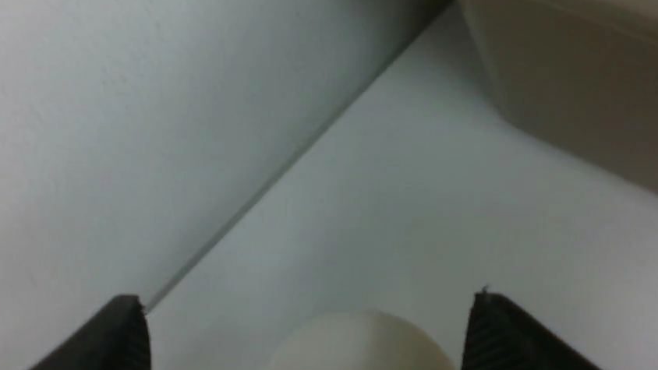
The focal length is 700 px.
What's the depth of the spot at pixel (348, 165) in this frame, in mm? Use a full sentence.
The spot at pixel (348, 165) is at a depth of 205 mm.
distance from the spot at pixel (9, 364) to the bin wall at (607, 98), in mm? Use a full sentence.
The estimated distance from the bin wall at (607, 98) to the spot at pixel (9, 364) is 151 mm.
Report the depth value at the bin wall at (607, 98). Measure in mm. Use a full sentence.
The bin wall at (607, 98) is at a depth of 149 mm.
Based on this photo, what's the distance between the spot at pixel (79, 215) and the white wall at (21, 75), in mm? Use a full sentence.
The segment joining the spot at pixel (79, 215) and the white wall at (21, 75) has a length of 41 mm.
